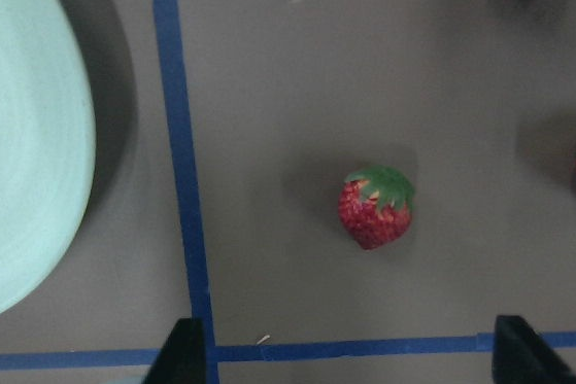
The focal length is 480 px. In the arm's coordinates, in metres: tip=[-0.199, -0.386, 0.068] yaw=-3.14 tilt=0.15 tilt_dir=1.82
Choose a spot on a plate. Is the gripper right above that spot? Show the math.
Plate: at (33, 100)
Going straight down, the gripper lands at: (335, 245)
Offset right in the picture ≈ -0.118 m
Offset up in the picture ≈ 0.069 m
Picture right, in the arm's axes = (cos(yaw), sin(yaw)) = (cos(-3.14), sin(-3.14)) = (-1.000, -0.002)
Picture up, in the arm's axes = (-sin(yaw), cos(yaw)) = (0.002, -1.000)
Move = offset right · picture right + offset up · picture up = -0.118 · (-1.000, -0.002) + 0.069 · (0.002, -1.000) = (0.118, -0.069) m
Target = tip + move = (-0.199, -0.386) + (0.118, -0.069) = (-0.081, -0.455) m
Distance to move = √(0.118² + (-0.069)²) = 0.137 m
Lined up (within 0.02 m)? 0.137 ≥ 0.02, so no
